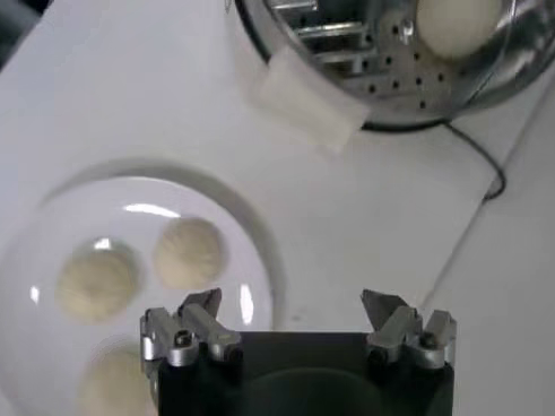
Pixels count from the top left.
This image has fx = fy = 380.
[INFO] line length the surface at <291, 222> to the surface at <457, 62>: 25.3 cm
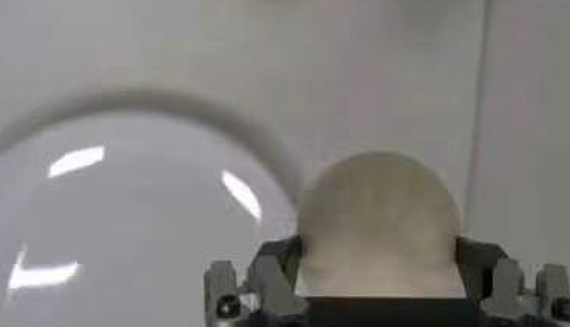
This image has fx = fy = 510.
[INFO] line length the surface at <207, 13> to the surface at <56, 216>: 21.9 cm
